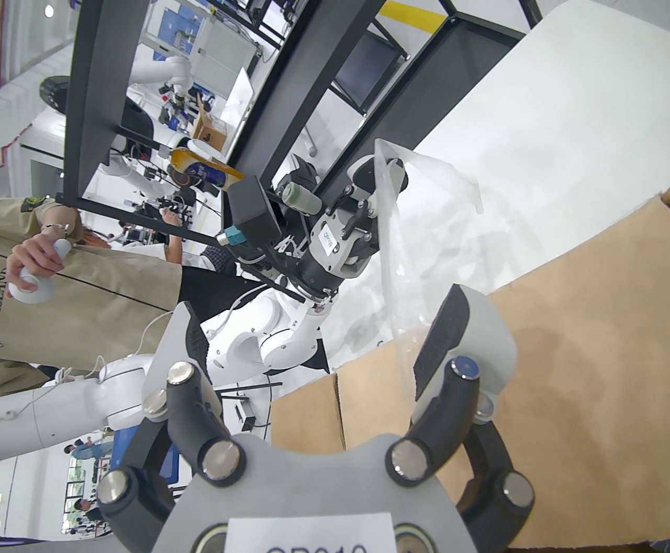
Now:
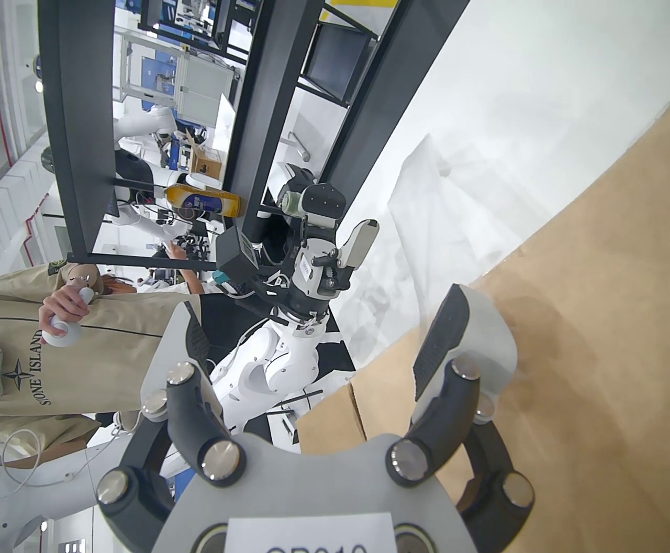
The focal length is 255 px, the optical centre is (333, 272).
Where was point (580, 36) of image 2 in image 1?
[599, 115]
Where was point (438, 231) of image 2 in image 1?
[435, 255]
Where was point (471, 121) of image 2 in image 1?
[487, 163]
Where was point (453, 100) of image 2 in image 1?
[474, 140]
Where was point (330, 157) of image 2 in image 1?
[340, 158]
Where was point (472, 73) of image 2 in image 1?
[497, 120]
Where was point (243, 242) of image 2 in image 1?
moved
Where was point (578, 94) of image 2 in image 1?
[584, 165]
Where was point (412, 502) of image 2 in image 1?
on the gripper
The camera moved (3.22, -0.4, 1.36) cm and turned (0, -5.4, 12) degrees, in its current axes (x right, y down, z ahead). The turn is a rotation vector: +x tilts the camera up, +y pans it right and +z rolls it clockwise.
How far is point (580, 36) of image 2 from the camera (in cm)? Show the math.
Same point in image 1: (599, 115)
Lens distortion: too large to triangulate
Depth ~ 20.0 cm
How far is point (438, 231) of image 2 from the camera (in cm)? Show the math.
Same point in image 1: (435, 255)
Lens distortion: small
With the camera's turn undone = (435, 255) rotated by (0, 5.4, -12) degrees = (458, 230)
Parallax in x = 458 - 438 = 20 px
Pixels from centre = 458 - 333 = 125 px
Depth = (focal length * move right - pixels from centre * move ahead) / parallax = (255 * 3.22 - 125 * 1.36) / 20 = (821.1 - 170) / 20 = 651.1 / 20 = 32.6 cm
